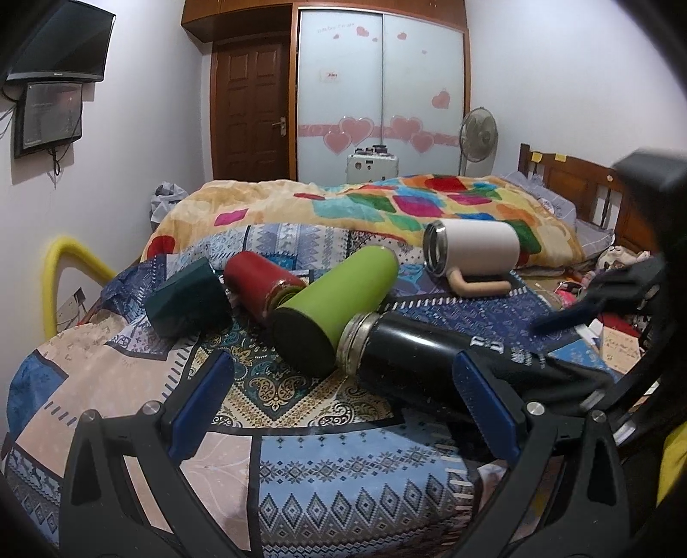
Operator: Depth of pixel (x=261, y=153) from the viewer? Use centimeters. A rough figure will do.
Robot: ~243cm
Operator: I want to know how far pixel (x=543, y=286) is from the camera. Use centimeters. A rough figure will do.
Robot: ~70cm
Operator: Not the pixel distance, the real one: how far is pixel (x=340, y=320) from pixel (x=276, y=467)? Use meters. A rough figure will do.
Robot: ~0.12m
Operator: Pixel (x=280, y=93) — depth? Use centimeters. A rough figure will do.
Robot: ~214cm
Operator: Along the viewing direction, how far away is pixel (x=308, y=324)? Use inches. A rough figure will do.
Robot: ~7in
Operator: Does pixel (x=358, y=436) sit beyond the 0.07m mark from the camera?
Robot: Yes
